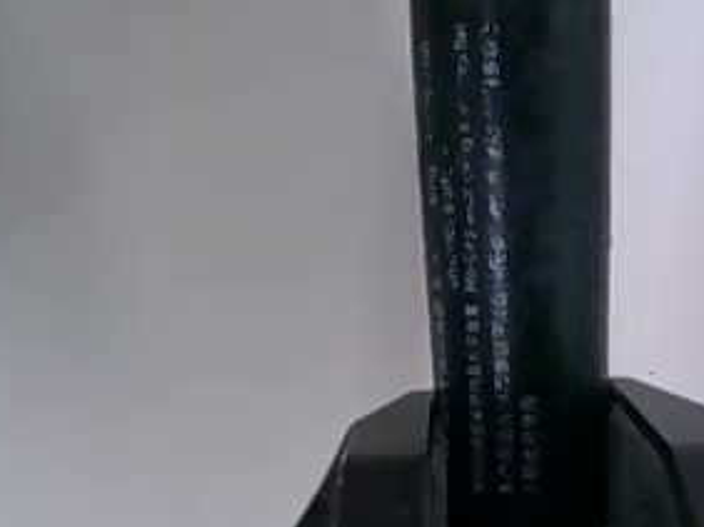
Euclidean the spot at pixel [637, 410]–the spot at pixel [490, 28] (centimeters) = 3.5
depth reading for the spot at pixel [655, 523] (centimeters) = 7.3
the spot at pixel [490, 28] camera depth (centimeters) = 8.3
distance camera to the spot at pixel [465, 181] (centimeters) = 8.5
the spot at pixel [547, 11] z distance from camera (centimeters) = 8.3
